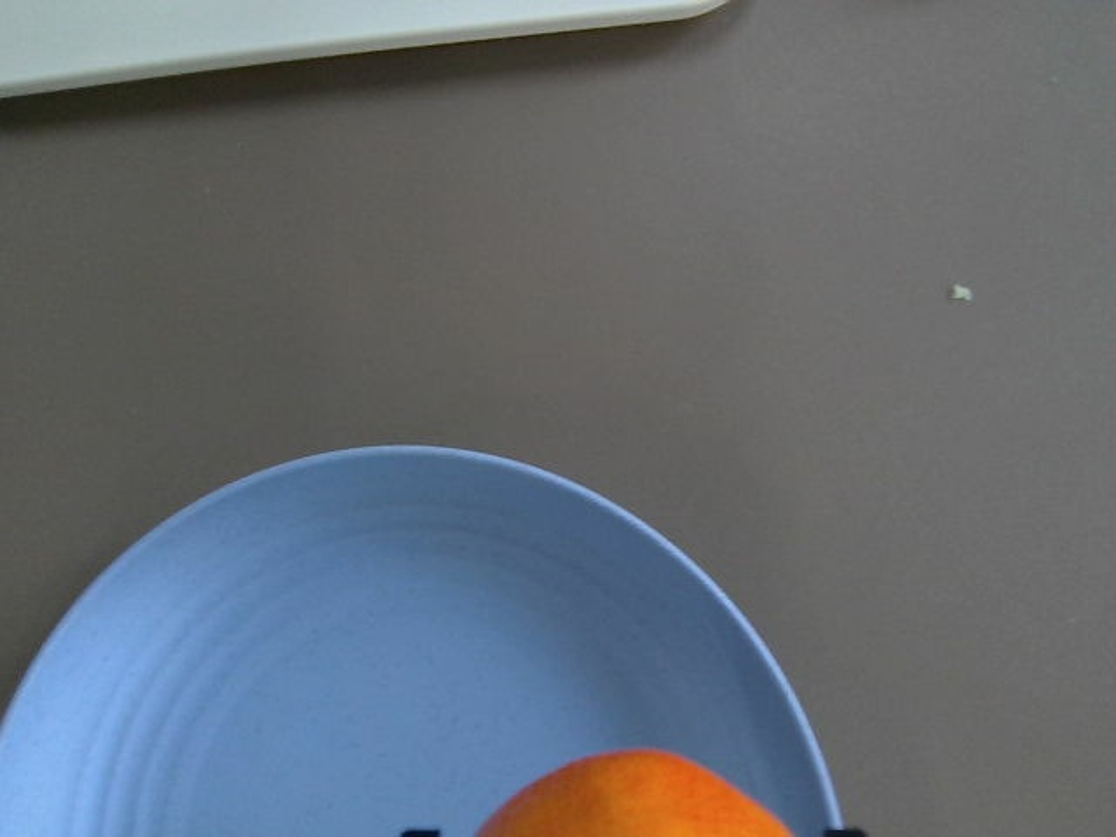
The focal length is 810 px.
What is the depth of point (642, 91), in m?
0.266
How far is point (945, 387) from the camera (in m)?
0.244
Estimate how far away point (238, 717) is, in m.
0.237
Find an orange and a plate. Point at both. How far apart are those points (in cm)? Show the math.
Orange: pixel (625, 792), depth ≈ 14.5 cm
Plate: pixel (370, 637), depth ≈ 23.9 cm
Difference in the image plane ≈ 6.8 cm
Depth difference = 23.9 − 14.5 = 9.4 cm
Straight-line distance = √(difference in the image plane² + depth difference²) = √(6.8² + 9.4²) = 11.6 cm
